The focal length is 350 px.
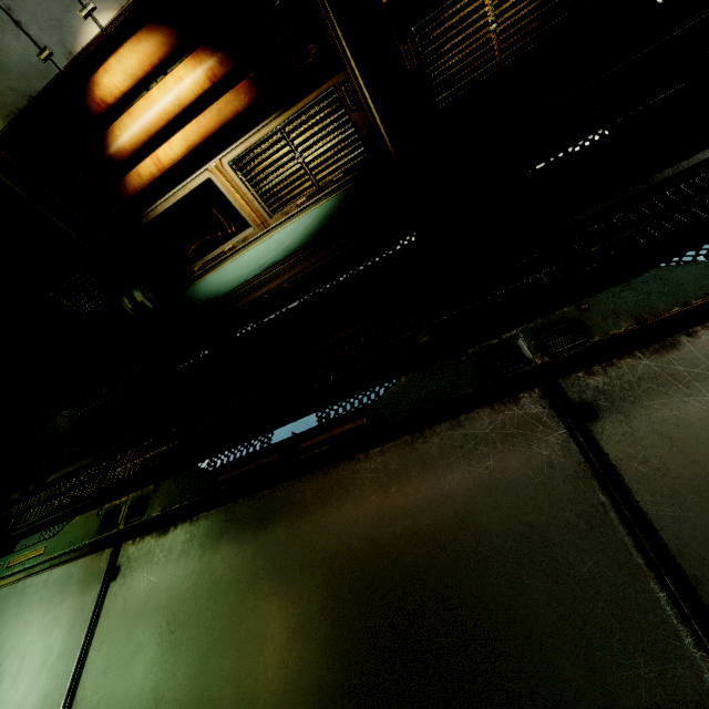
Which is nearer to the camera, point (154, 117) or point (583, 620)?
point (583, 620)

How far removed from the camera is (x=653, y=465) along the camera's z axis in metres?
1.57

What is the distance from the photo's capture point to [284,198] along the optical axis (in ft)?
13.1

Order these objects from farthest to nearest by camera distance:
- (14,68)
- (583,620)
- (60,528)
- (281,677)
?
(60,528) → (14,68) → (281,677) → (583,620)

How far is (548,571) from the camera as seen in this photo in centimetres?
154

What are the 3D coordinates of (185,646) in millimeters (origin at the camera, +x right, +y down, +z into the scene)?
(-1042, 1801, 2188)

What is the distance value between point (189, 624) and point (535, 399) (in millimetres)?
2548

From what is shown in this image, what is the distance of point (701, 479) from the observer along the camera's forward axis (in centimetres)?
147

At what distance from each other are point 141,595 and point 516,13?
559cm

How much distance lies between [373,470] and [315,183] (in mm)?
3149

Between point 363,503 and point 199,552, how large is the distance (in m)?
1.35

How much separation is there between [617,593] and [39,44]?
17.0 ft

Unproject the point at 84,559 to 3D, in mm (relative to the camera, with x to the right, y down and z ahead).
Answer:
(-2394, 1824, 3146)

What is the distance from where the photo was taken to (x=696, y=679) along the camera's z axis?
3.91ft

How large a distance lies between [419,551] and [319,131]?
386 cm

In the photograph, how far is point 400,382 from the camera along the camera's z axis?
8.12 ft

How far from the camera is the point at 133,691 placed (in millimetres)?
2186

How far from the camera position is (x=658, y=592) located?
1347 mm

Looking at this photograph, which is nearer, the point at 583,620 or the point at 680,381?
the point at 583,620

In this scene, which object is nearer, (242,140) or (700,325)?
(700,325)

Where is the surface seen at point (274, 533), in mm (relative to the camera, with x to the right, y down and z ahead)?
(-529, 1179, 2336)

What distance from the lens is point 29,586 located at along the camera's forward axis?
3.33 metres

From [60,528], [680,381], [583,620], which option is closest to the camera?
[583,620]
